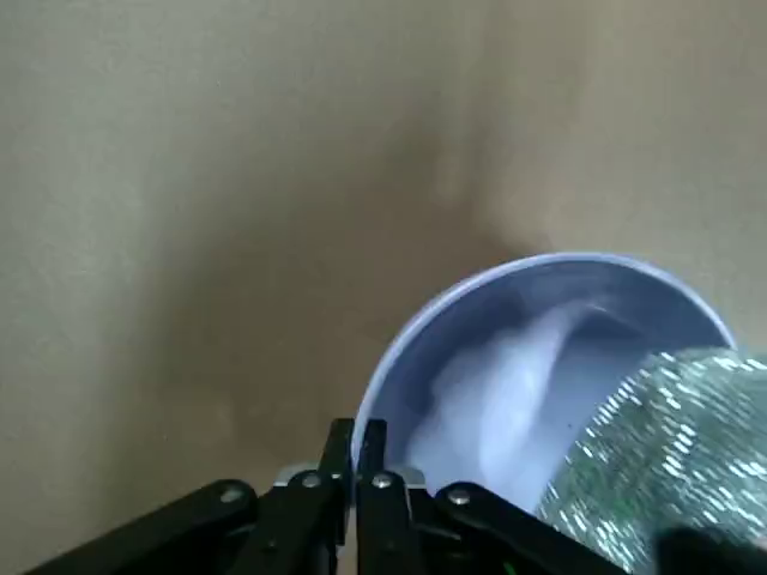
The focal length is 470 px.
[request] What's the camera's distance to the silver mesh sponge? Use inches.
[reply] 5.0
